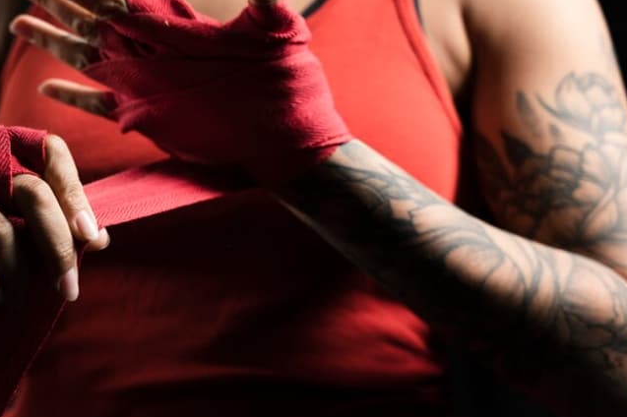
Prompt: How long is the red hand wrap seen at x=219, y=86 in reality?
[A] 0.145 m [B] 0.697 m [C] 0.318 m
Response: A

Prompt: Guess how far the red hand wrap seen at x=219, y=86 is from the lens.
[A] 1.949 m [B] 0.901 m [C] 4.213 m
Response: B

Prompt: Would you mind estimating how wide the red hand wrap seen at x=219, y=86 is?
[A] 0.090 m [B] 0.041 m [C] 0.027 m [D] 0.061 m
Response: A

